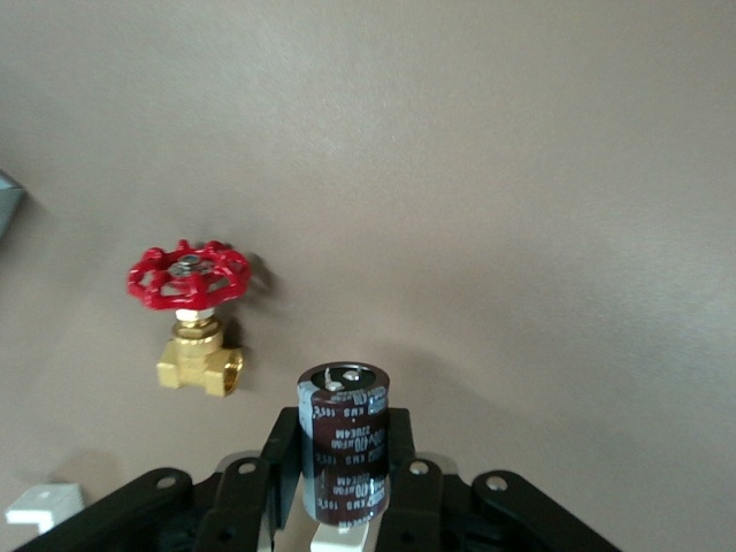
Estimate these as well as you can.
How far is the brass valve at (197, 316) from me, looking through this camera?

Close to 205 mm.

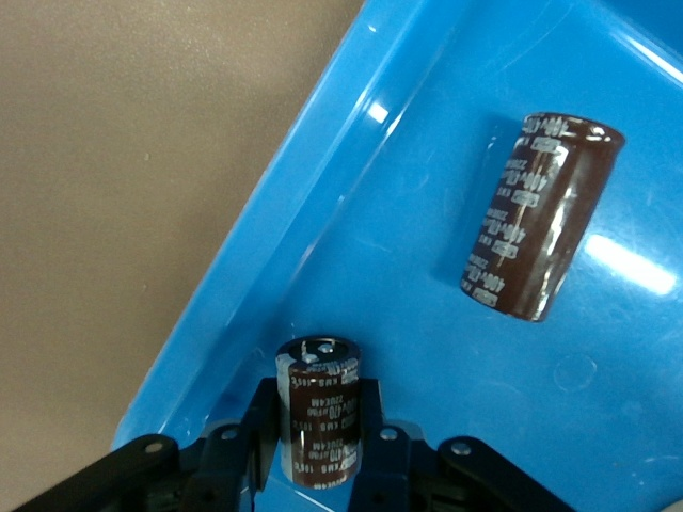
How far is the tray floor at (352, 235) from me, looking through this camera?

Close to 152 mm.

